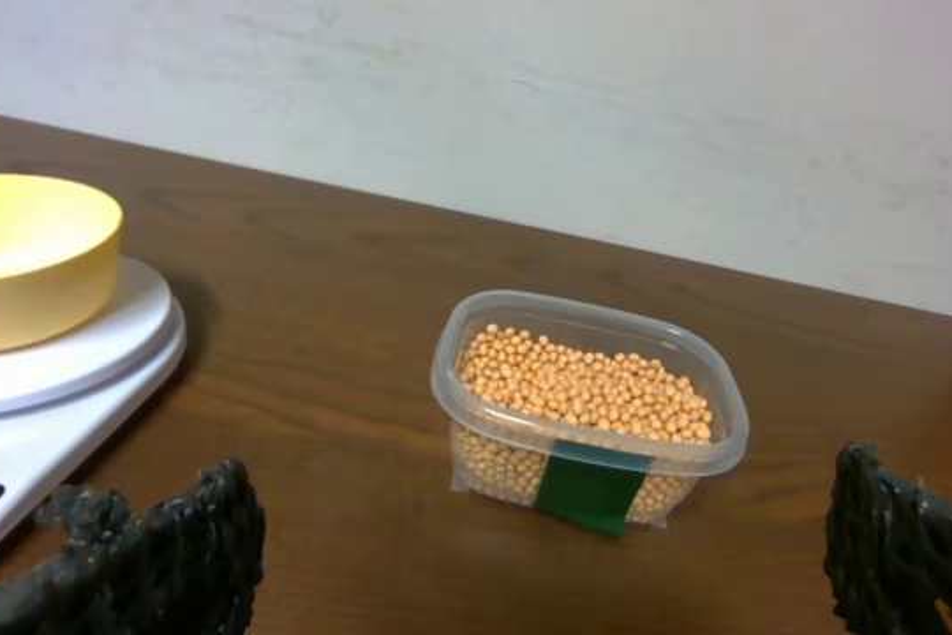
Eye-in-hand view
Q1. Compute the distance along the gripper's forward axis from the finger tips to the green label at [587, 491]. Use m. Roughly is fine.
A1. 0.14 m or so.

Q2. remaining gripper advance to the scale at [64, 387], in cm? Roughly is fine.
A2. That'd be 15 cm.

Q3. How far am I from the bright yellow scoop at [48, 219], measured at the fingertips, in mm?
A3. Something like 359 mm.

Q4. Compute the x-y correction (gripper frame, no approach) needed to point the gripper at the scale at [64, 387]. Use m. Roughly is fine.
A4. It's 0.22 m left and 0.07 m down.

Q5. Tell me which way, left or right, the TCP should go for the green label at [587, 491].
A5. From what I can see, right.

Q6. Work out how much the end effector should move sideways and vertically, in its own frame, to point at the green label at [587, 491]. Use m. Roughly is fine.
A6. Shift 0.03 m right and 0.12 m down.

